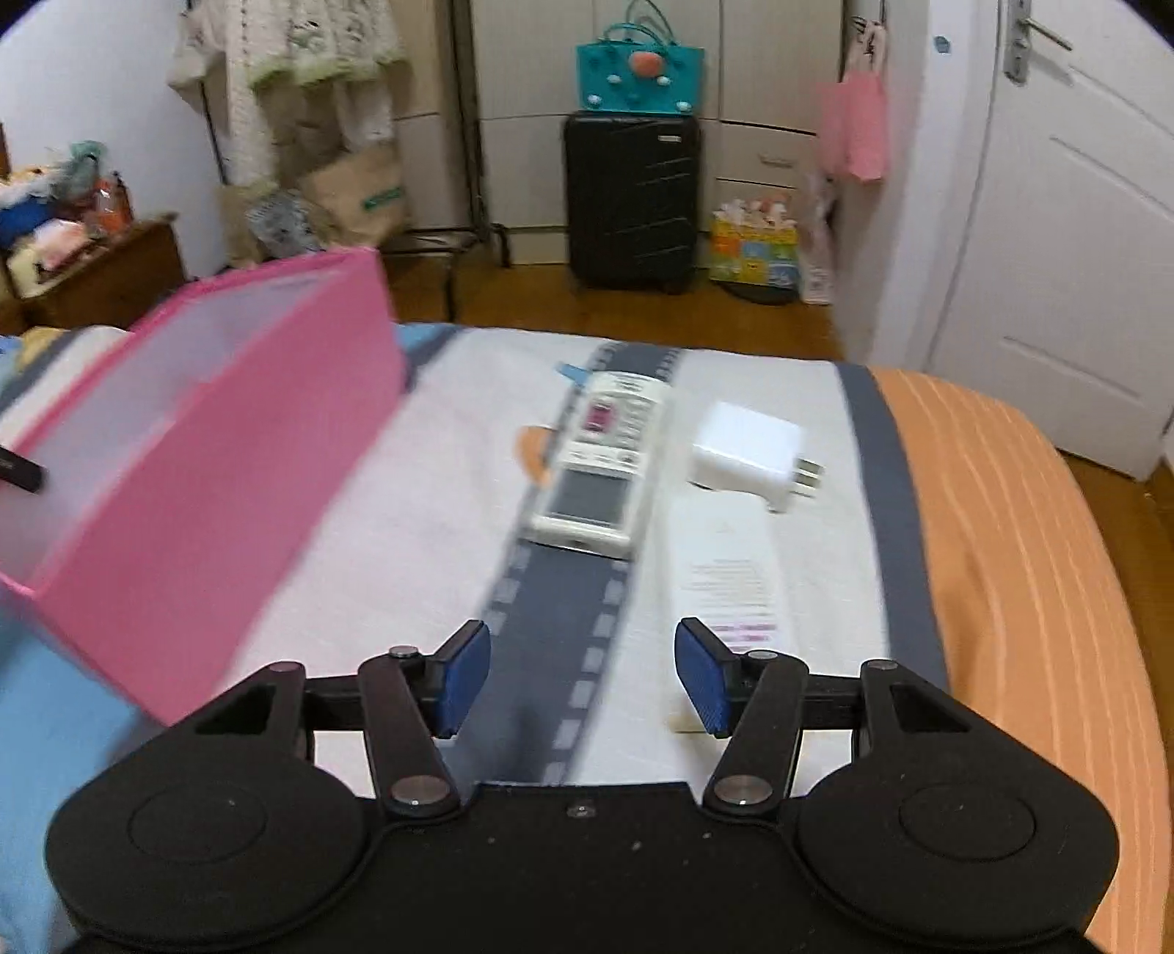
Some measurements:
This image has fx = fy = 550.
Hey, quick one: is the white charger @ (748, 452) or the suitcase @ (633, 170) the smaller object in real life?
The white charger.
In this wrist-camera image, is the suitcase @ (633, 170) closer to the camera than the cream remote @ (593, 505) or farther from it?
Farther.
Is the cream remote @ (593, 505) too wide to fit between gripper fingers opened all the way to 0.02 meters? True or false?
True.
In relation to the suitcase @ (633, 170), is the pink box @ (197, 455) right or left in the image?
Left.
